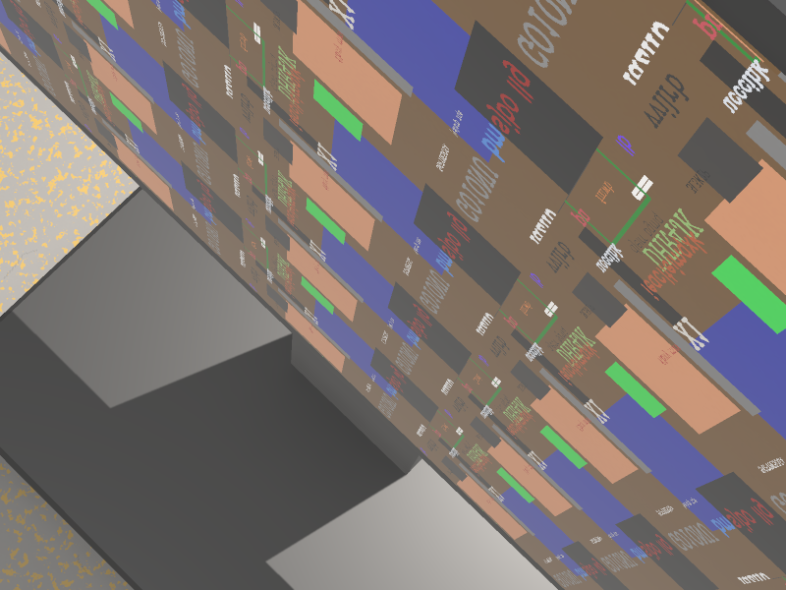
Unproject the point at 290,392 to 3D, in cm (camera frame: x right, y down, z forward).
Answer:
(-3.5, 3.3, 55.2)

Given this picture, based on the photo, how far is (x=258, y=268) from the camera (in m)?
0.406

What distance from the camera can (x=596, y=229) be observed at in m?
0.207

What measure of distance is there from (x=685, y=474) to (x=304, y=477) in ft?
0.978

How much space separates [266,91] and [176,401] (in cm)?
28.7

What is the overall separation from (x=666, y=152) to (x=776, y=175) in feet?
0.058

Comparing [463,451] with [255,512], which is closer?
[463,451]

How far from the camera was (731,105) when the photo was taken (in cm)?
15.5

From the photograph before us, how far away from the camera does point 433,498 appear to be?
54.7cm

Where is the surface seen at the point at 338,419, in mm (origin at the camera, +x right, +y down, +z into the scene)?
(-19, 42, 551)

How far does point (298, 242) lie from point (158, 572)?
222 mm

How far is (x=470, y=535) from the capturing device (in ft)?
1.789

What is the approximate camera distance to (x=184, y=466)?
54.4cm

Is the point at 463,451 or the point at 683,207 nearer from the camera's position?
the point at 683,207

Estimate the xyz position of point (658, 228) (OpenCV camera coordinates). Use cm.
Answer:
(3.1, -0.8, 19.1)

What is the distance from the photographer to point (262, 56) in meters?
0.261

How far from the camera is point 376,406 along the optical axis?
42.8cm

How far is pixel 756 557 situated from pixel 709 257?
0.095m

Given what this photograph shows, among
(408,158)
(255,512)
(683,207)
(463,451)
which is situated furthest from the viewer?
(255,512)

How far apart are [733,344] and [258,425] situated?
1.183ft

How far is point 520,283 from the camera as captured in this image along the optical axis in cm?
24.9

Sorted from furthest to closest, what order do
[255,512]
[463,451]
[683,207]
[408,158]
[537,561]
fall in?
[255,512], [537,561], [463,451], [408,158], [683,207]
